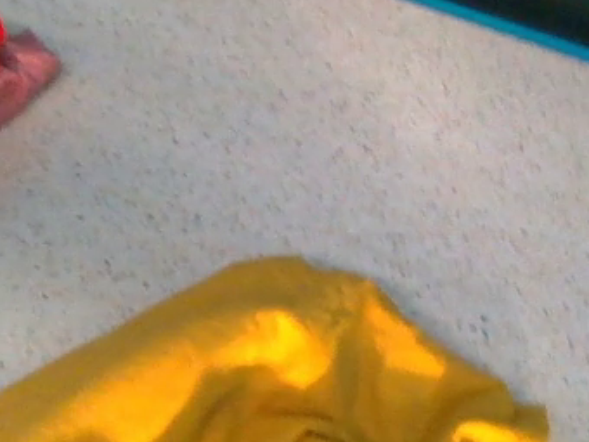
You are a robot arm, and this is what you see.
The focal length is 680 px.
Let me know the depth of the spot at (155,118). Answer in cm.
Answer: 43.6 cm
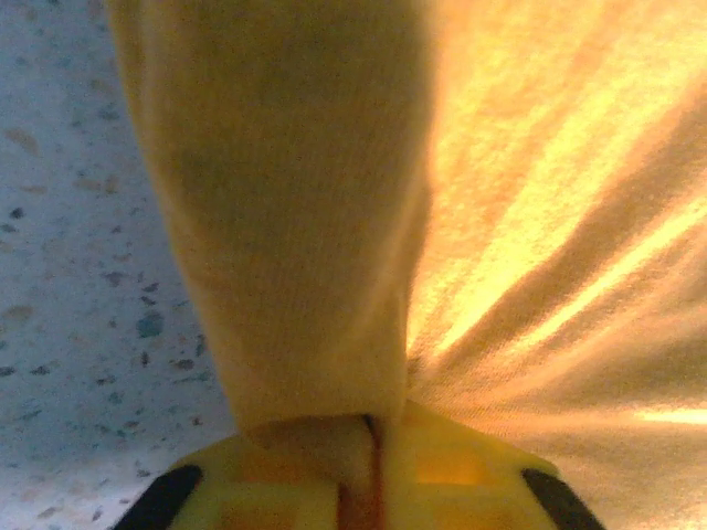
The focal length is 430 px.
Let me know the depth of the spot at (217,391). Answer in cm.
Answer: 8.1 cm
